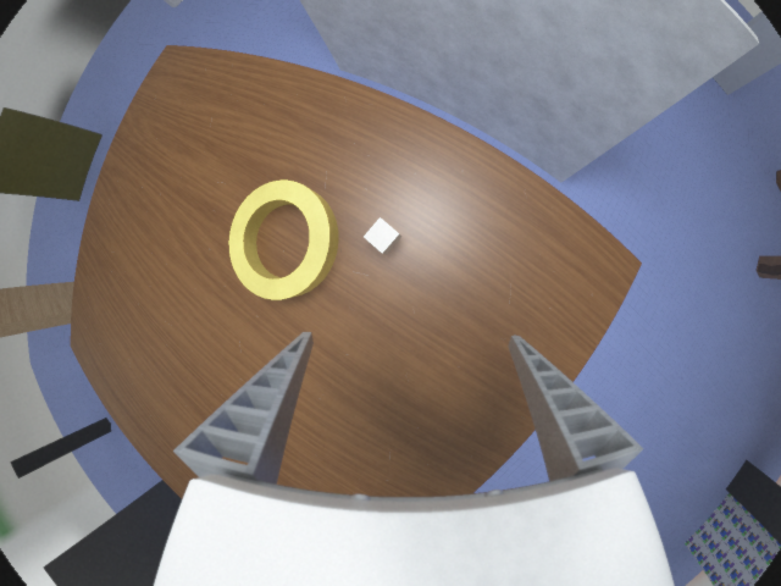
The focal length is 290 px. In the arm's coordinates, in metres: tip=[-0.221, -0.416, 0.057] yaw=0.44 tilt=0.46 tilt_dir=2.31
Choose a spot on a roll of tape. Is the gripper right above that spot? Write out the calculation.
Roll of tape: at (250, 227)
Going straight down, the gripper lands at: (424, 307)
Offset right in the picture ~ -0.176 m
Offset up in the picture ~ 0.075 m
Picture right, in the arm's axes = (cos(yaw), sin(yaw)) = (cos(0.44), sin(0.44)) = (0.905, 0.426)
Picture up, in the arm's axes = (-sin(yaw), cos(yaw)) = (-0.426, 0.905)
Move = offset right * picture right + offset up * picture up = -0.176 * (0.905, 0.426) + 0.075 * (-0.426, 0.905) = (-0.191, -0.007) m
Target = tip + move = (-0.221, -0.416) + (-0.191, -0.007) = (-0.412, -0.423) m
Length of the move = sqrt((-0.191)**2 + (-0.007)**2) = 0.191 m
Lined up (within 0.02 m)? 0.191 >= 0.02, so no
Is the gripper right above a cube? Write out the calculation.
Cube: at (382, 236)
Going straight down, the gripper lands at: (424, 307)
Offset right in the picture ~ -0.036 m
Offset up in the picture ~ 0.061 m
Picture right, in the arm's axes = (cos(yaw), sin(yaw)) = (cos(0.44), sin(0.44)) = (0.905, 0.426)
Picture up, in the arm's axes = (-sin(yaw), cos(yaw)) = (-0.426, 0.905)
Move = offset right * picture right + offset up * picture up = -0.036 * (0.905, 0.426) + 0.061 * (-0.426, 0.905) = (-0.059, 0.040) m
Target = tip + move = (-0.221, -0.416) + (-0.059, 0.040) = (-0.280, -0.376) m
Length of the move = sqrt((-0.059)**2 + 0.040**2) = 0.071 m
Lined up (within 0.02 m)? 0.071 >= 0.02, so no
